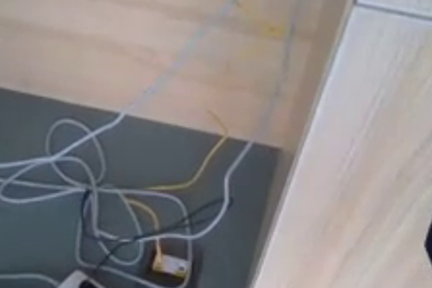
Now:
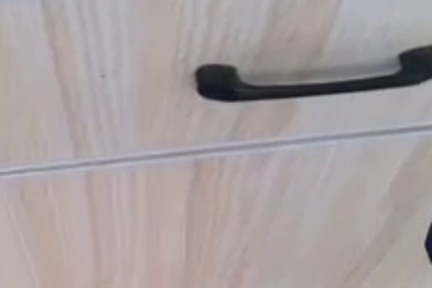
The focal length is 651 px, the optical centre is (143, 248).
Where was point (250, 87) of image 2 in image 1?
out of view
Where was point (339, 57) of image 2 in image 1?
out of view
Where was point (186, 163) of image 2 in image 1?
out of view
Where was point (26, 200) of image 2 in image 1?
[420, 53]
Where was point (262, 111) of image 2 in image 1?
out of view
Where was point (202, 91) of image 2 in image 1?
out of view
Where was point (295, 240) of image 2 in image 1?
out of view
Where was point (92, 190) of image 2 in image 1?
out of view
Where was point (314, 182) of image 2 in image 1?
out of view
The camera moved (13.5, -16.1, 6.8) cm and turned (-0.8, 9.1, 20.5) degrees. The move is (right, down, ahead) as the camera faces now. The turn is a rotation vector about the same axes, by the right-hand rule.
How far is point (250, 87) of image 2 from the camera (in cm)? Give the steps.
Same point in image 1: out of view, so can't triangulate
Depth by eye ≈ 32.6 cm
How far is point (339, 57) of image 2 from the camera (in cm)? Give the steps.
Same point in image 1: out of view, so can't triangulate
Depth by eye ≈ 33.3 cm
